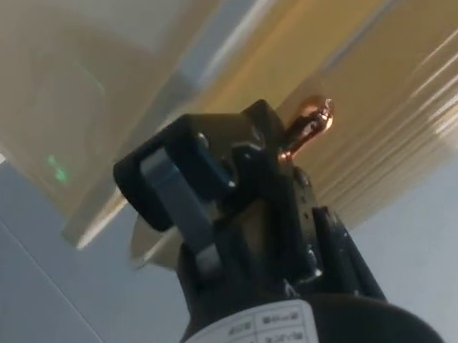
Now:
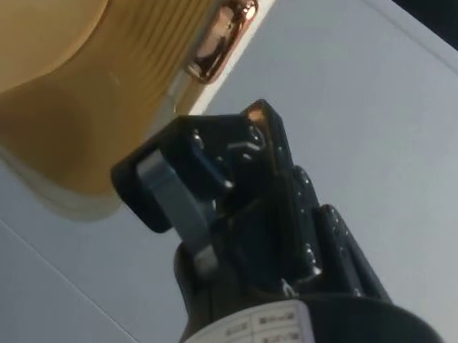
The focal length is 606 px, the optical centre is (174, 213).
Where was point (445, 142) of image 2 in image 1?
[448, 223]
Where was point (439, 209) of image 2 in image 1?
[434, 284]
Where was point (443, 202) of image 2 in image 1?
[439, 278]
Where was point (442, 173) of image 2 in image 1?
[441, 251]
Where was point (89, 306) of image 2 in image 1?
[84, 328]
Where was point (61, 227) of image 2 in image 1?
[69, 247]
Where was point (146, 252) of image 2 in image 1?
[149, 283]
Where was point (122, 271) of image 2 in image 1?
[123, 298]
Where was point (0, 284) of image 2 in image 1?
out of view
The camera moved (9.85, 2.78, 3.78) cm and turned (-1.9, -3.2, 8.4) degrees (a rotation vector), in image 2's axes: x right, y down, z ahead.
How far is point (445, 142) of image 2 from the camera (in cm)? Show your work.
Same point in image 1: (448, 223)
Lens distortion: small
Corrected for the turn = (448, 223) rotated by (1.9, 3.2, -8.4) degrees = (487, 159)
Shift in x = 487 - 445 = 42 px
Pixels from centre = 487 - 174 = 313 px
Depth = (focal length * move right - pixels from centre * move ahead) / shift = (606 * 9.85 - 313 * 3.78) / 42 = (5969.1 - 1183.14) / 42 = 4785.96 / 42 = 114.0 cm
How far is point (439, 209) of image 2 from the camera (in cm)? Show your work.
Same point in image 1: (434, 284)
Lens distortion: small
Corrected for the turn = (434, 284) rotated by (1.9, 3.2, -8.4) degrees = (481, 223)
Shift in x = 481 - 439 = 42 px
Pixels from centre = 481 - 174 = 307 px
Depth = (focal length * move right - pixels from centre * move ahead) / shift = (606 * 9.85 - 307 * 3.78) / 42 = (5969.1 - 1160.46) / 42 = 4808.64 / 42 = 114.5 cm
